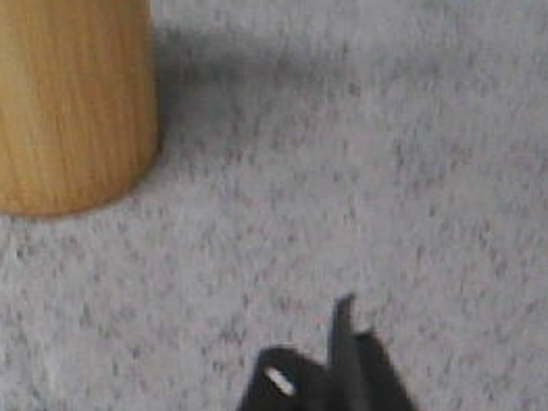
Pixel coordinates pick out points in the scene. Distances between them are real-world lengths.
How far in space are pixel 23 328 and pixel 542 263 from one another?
0.602 ft

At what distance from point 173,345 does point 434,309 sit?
0.090 m

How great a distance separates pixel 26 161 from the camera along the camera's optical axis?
36.0 cm

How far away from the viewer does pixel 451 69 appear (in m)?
0.442

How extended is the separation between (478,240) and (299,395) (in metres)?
0.287

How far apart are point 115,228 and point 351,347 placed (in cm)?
27.6

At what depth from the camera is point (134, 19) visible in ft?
1.135

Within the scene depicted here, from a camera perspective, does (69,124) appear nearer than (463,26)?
Yes

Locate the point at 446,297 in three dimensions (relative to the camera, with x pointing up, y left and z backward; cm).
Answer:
(-3.2, -6.1, -36.1)

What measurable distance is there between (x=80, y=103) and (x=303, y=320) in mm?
106

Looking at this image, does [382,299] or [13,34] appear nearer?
[13,34]

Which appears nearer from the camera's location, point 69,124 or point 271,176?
point 69,124

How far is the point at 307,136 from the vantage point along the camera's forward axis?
414 millimetres

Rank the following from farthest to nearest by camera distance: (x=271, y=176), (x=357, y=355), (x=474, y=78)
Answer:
(x=474, y=78)
(x=271, y=176)
(x=357, y=355)

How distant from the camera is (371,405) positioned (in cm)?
9.7

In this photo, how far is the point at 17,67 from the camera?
328mm

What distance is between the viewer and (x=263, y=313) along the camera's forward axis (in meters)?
0.356

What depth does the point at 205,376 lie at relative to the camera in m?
0.340

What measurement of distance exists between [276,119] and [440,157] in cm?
6.9

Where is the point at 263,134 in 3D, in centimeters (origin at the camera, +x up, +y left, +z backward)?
(2.9, 0.4, -41.5)

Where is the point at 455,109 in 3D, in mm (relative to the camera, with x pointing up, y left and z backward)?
(40, -76, -426)

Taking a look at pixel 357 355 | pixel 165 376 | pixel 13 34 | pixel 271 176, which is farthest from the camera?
pixel 271 176

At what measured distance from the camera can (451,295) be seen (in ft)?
1.187
